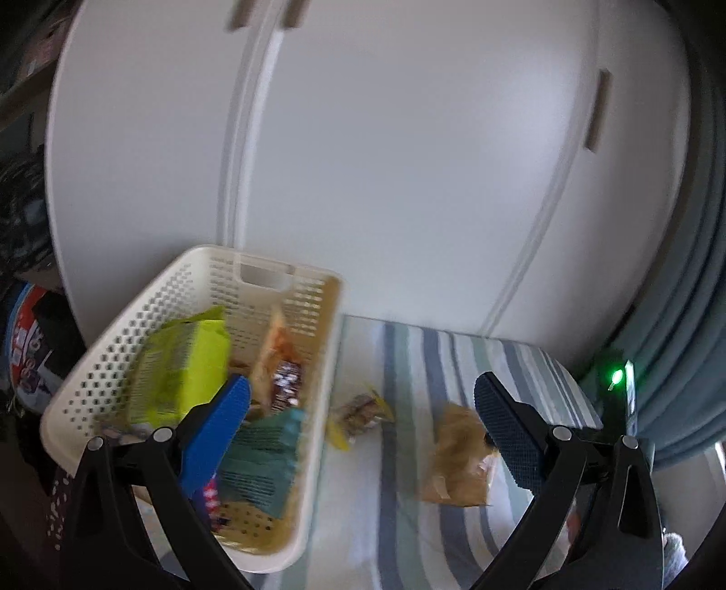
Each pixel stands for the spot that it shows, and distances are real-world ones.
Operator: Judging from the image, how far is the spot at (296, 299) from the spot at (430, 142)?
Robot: 25.2 centimetres
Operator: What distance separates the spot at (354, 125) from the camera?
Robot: 27.9 centimetres
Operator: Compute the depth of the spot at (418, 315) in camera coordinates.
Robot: 43.0 centimetres
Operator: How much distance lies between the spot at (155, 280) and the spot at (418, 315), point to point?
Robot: 36.2 centimetres
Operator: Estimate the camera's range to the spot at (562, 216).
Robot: 34.5 centimetres
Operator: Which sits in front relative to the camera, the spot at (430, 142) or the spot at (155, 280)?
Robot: The spot at (155, 280)
